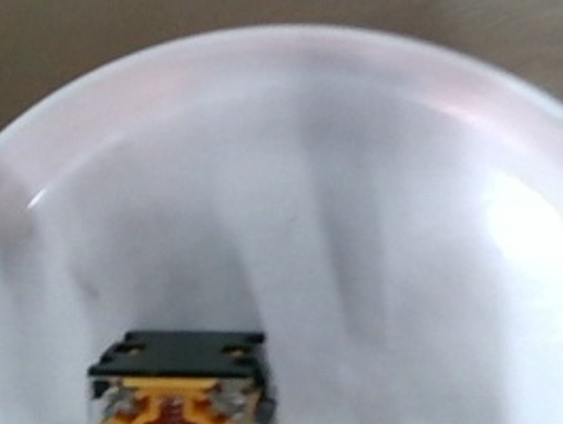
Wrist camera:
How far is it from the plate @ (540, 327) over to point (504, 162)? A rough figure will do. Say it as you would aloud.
thirty-six millimetres
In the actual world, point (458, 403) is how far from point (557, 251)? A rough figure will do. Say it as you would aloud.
thirty-nine millimetres
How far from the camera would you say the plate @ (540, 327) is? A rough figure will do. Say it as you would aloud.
one hundred seventy-one millimetres
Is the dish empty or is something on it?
It is mostly empty, with one small object visible at the bottom of the view.
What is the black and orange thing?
It looks like a small mechanical or electrical part with a black top and an orange-yellow body, partly cut off by the photo's edge.
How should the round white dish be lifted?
Grip it by the rim and keep it level so nothing on it slides off.
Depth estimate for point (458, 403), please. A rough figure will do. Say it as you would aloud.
one hundred seventy-six millimetres
